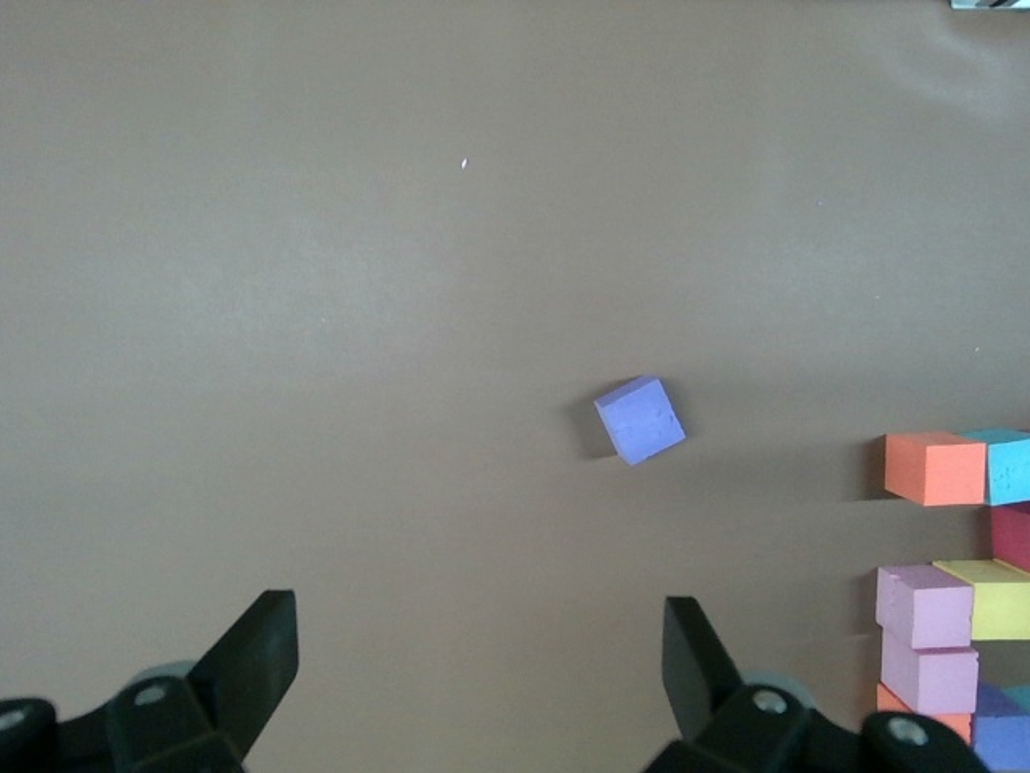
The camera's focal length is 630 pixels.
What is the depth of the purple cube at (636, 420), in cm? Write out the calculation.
True size ≈ 6.3 cm
Edges: (610, 434), (670, 404)
Size in the image = √((670 − 610)² + (434 − 404)²) = 67 px
Depth = focal length × true size ÷ size in the image = 630 × 6.3 ÷ 67 = 59.2 cm
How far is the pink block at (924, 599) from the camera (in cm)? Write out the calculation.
True size ≈ 8.2 cm
Edges: (924, 566), (924, 648)
Size in the image = 648 − 566 = 82 px
Depth = focal length × true size ÷ size in the image = 630 × 8.2 ÷ 82 = 63.0 cm
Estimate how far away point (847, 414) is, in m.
0.65
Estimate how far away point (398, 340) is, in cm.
62.7
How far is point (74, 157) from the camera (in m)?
0.60
